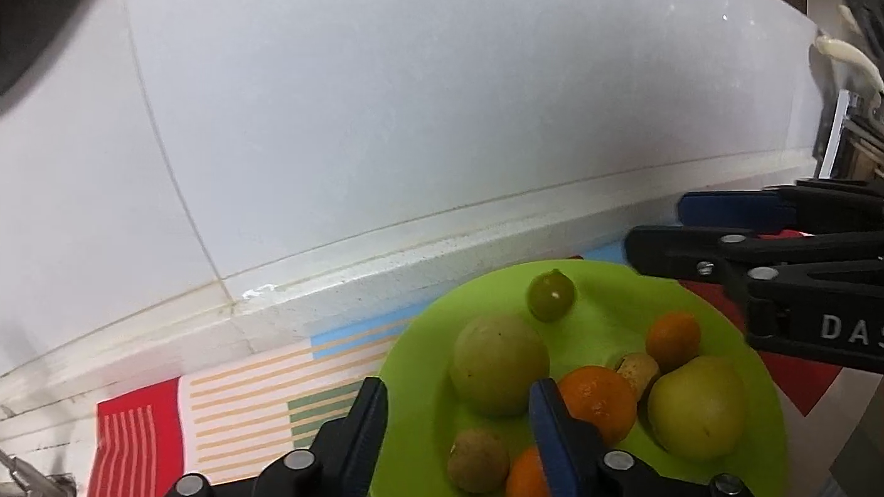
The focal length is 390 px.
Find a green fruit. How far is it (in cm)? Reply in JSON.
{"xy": [499, 354], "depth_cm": 16.8}
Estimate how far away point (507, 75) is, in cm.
19.1
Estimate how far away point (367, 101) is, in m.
0.18
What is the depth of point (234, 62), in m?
0.14
